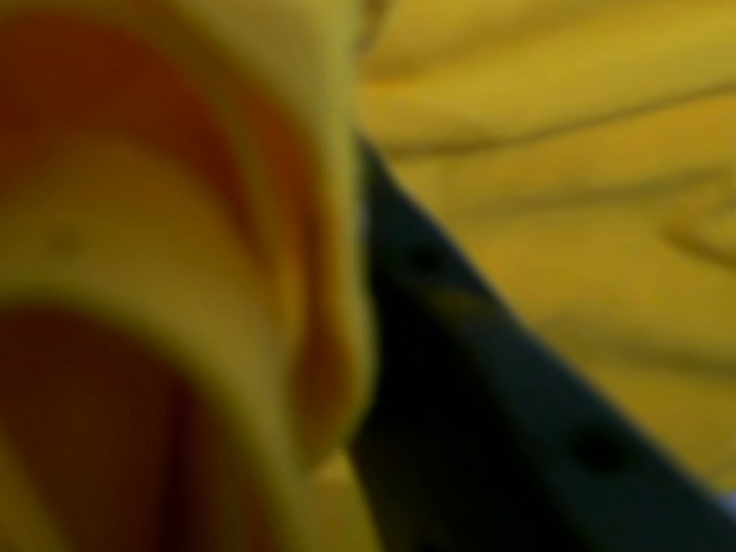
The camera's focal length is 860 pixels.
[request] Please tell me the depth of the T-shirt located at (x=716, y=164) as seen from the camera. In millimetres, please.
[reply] Around 214 millimetres.
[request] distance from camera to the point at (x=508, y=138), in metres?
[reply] Estimated at 0.178 metres.
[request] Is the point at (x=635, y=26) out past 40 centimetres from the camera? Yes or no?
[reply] No.
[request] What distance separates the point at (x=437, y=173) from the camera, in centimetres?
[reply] Roughly 17.4 centimetres.
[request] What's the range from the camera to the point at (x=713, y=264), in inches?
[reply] 8.9 inches.
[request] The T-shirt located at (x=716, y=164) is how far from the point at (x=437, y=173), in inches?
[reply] About 3.1 inches apart.
